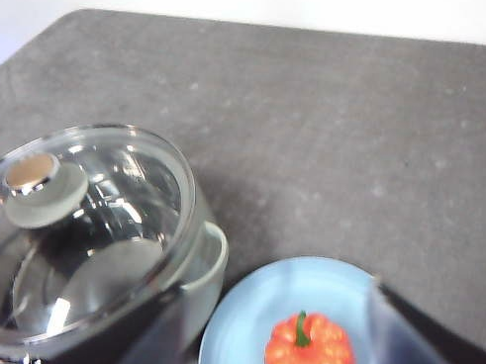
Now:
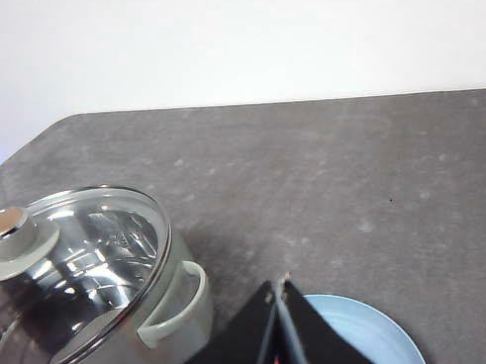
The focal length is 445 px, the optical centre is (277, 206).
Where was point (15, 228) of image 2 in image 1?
[47, 179]
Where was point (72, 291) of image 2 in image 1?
[89, 221]
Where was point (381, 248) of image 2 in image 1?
[390, 215]
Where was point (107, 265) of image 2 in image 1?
[126, 199]
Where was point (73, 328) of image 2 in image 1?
[88, 254]
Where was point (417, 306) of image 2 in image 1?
[415, 278]
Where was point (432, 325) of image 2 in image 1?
[426, 300]
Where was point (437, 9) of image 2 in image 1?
out of view
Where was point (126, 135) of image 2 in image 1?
[138, 43]
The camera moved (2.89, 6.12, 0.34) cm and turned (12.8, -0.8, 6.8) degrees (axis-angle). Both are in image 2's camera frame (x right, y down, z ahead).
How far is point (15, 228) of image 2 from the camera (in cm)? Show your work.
In image 1: (47, 179)
Lens distortion: small
Corrected for the turn = (47, 179) rotated by (-12.8, 0.8, -6.8) degrees = (55, 306)
Shift in y = 306 - 228 = 78 px
Pixels from centre = 306 - 206 = 100 px
Depth = (focal length * move down - pixels from centre * move ahead) / shift = (445 * 6.12 - 100 * 0.34) / 78 = (2723.4 - 34) / 78 = 2689.4 / 78 = 34.5 cm
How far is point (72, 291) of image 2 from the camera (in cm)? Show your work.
In image 1: (89, 221)
Lens distortion: small
Corrected for the turn = (89, 221) rotated by (-12.8, 0.8, -6.8) degrees = (98, 345)
Shift in y = 345 - 291 = 54 px
Pixels from centre = 345 - 206 = 139 px
Depth = (focal length * move down - pixels from centre * move ahead) / shift = (445 * 6.12 - 139 * 0.34) / 54 = (2723.4 - 47.26) / 54 = 2676.14 / 54 = 49.6 cm
